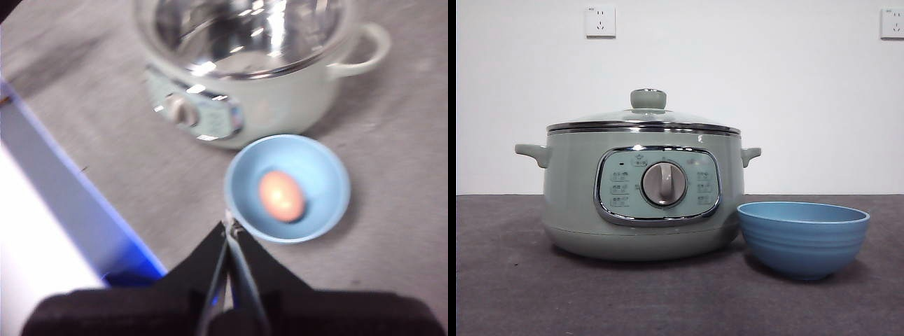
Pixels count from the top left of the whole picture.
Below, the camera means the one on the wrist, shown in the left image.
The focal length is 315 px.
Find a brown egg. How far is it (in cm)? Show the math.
Position in the image: (282, 197)
Edge pixels: (269, 171), (294, 221)
Size in the image = √((294 - 269)² + (221 - 171)²) = 56 px
Physical size ≈ 5.9 cm
Distance = focal length × physical size / size in the image = 315 × 5.9 / 56 = 33.2 cm
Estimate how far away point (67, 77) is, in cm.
49.2
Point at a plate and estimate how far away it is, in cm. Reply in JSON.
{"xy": [319, 174], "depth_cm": 35.7}
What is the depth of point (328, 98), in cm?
36.1
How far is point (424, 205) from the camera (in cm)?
36.0
